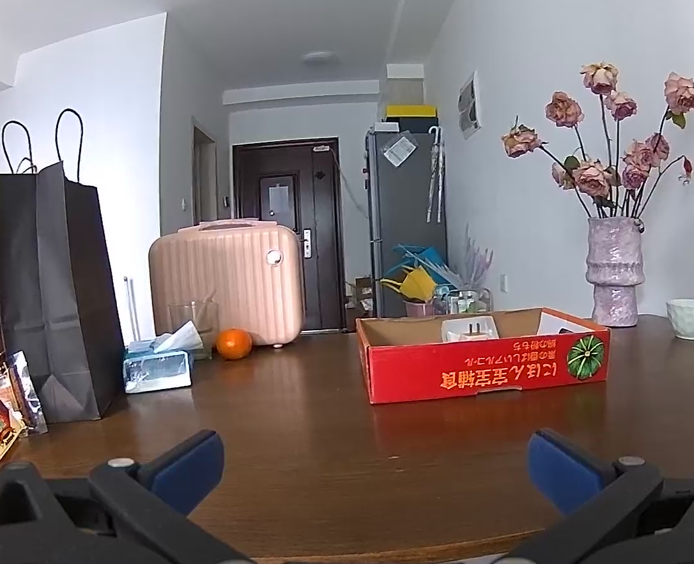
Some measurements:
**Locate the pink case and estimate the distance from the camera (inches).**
x=227, y=280, 34.9 inches

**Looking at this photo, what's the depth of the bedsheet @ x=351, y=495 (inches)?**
not in view

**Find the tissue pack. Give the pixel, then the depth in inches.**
x=158, y=366, 25.5 inches

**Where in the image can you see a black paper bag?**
x=52, y=299

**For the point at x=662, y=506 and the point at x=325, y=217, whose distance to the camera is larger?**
the point at x=325, y=217

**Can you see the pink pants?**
no

